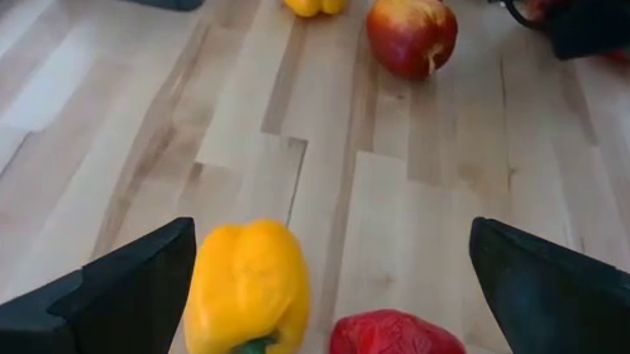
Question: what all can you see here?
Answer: there are yellow peppers, a wrinkled red pepper, a reddish round fruit, and some dark objects on a wooden surface, plus the black gripper fingers.

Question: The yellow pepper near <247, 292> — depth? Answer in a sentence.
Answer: Looking through the camera, the yellow pepper near <247, 292> is about 21.4 centimetres away.

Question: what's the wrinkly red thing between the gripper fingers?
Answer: looks like a red pepper

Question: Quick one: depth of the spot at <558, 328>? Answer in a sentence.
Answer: From the lens, the spot at <558, 328> is about 7.9 centimetres away.

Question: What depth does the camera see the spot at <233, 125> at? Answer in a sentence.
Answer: The spot at <233, 125> is at a depth of 36.0 centimetres.

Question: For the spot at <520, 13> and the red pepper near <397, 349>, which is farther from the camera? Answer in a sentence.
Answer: Of the spot at <520, 13> and the red pepper near <397, 349>, the one sitting further away is the spot at <520, 13>.

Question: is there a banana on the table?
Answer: no, no banana in view

